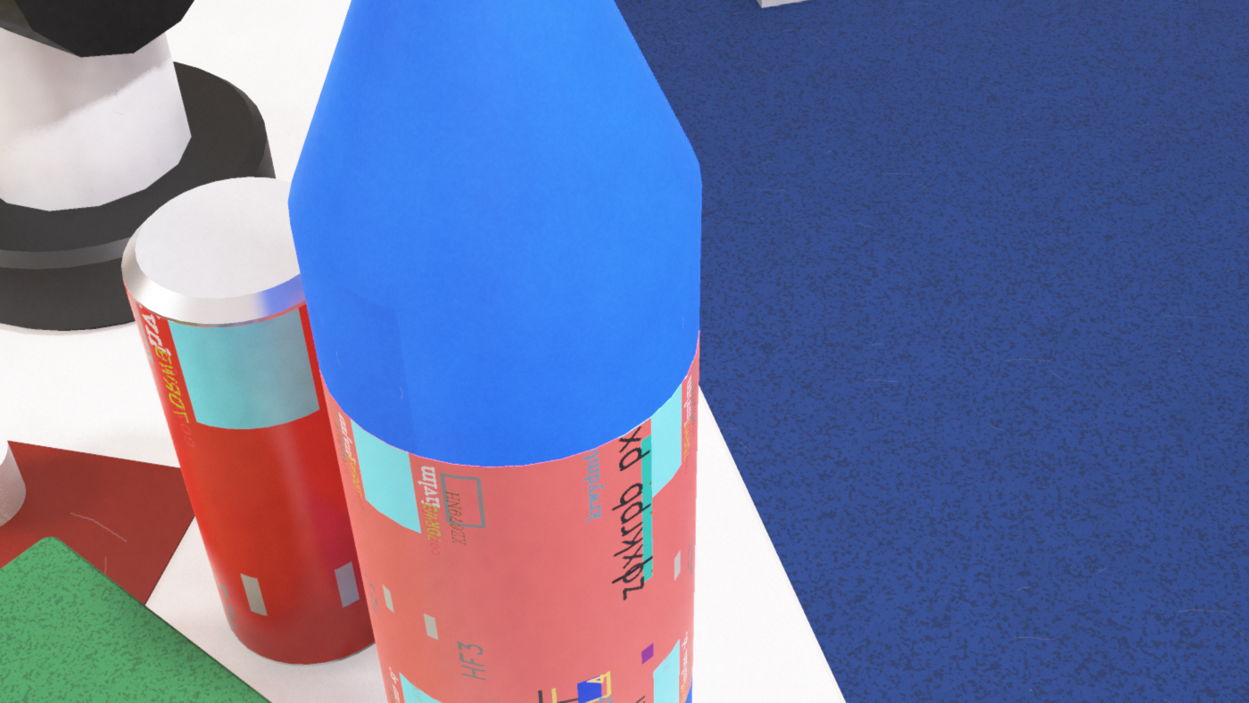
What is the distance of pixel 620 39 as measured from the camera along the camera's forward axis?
0.265 meters

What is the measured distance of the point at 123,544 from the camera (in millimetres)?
471

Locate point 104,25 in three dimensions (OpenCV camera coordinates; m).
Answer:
(-0.159, -0.100, 0.481)

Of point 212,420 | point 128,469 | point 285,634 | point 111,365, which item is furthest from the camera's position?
point 111,365

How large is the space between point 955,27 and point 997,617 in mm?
1101

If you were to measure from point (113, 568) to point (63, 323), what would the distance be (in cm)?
11.1

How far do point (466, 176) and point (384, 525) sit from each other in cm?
8.8

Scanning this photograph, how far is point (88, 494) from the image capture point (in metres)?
0.486

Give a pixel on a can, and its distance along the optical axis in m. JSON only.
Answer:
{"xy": [250, 417], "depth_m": 0.367}

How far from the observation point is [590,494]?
0.297 metres

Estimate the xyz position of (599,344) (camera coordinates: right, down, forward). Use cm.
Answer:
(-0.4, -0.1, 27.4)

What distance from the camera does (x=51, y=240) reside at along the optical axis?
0.524 metres

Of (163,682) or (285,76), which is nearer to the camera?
(163,682)

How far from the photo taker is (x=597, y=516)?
0.302 m

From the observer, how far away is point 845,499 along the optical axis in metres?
1.656

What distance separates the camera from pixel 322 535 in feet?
1.313

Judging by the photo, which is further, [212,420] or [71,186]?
[71,186]

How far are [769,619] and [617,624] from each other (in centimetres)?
12.8
